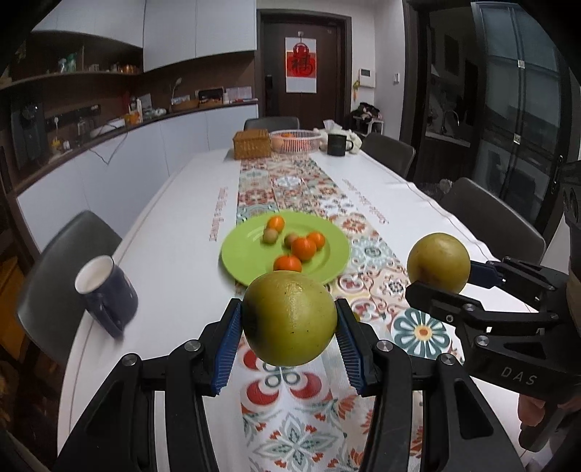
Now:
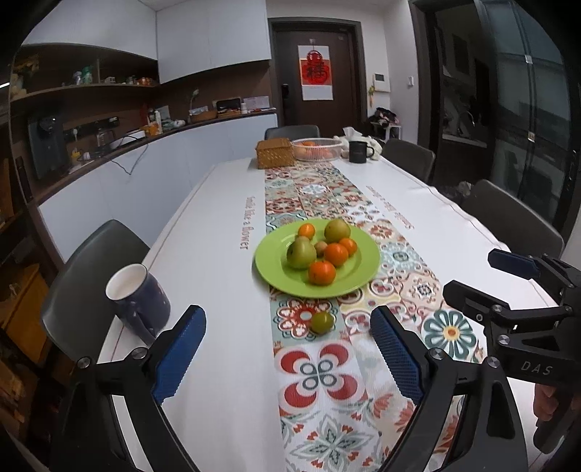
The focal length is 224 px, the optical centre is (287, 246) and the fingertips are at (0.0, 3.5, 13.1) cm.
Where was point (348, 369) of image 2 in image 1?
[312, 367]
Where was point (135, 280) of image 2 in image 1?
[102, 272]
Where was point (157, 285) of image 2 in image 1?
[124, 278]
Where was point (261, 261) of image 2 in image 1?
[227, 254]
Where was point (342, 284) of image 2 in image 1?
[308, 279]
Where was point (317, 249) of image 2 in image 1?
[285, 242]
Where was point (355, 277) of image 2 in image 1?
[323, 272]
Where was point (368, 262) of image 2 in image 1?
[337, 257]
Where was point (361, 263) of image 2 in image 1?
[330, 258]
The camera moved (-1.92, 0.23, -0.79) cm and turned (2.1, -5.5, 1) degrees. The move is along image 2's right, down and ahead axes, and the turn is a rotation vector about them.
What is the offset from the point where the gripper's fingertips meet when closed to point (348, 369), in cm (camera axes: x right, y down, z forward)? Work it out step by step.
Match in image 1: (312, 367)
Lens distortion: too large to triangulate
Estimated depth: about 22.7 cm
Right of the camera: about 7.1 cm
Down from the camera: about 14.3 cm
From the fingertips = (right, down, depth) - fingertips = (7.1, 14.3, 22.7) - (0.0, 3.5, 13.1) = (7.1, 10.8, 9.6) cm
Between the fingers? no
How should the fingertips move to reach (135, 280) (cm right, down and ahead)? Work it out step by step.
Match in image 1: (102, 272)
Lens distortion: too large to triangulate
Estimated depth: about 27.3 cm
Right of the camera: about -22.6 cm
Down from the camera: about 4.9 cm
From the fingertips = (right, down, depth) - fingertips = (-22.6, 4.9, 27.3) - (0.0, 3.5, 13.1) = (-22.6, 1.4, 14.2) cm
Between the fingers? no
